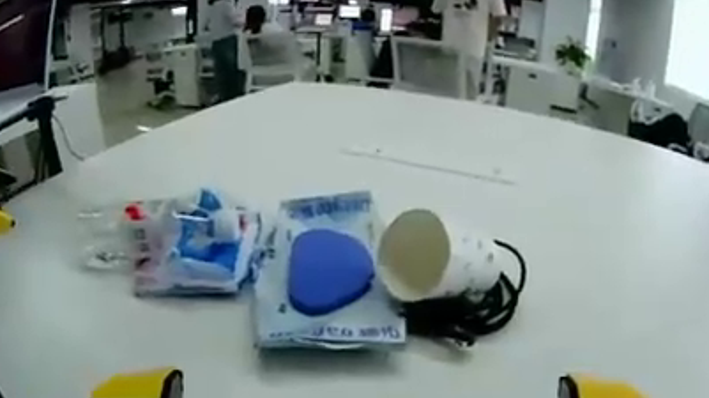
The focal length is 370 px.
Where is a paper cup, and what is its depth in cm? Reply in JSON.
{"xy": [428, 259], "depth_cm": 25.6}
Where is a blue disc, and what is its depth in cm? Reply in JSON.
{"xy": [331, 260], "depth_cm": 32.7}
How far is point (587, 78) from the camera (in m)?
2.74
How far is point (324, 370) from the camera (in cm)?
23.9
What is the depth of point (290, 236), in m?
0.37
